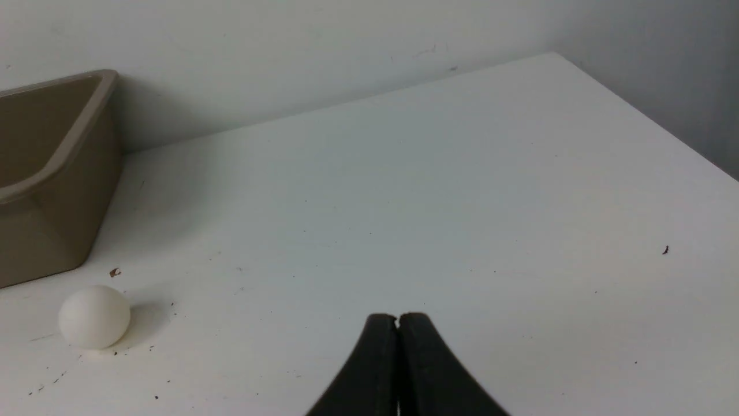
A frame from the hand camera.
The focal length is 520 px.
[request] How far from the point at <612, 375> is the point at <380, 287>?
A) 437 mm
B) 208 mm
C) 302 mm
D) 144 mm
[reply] D
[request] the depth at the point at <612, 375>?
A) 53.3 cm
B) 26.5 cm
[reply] B
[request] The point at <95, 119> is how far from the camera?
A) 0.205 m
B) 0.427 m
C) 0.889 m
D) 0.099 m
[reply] B
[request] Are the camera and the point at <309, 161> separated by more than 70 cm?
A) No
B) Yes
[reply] A
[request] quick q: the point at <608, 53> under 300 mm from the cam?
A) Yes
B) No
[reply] B
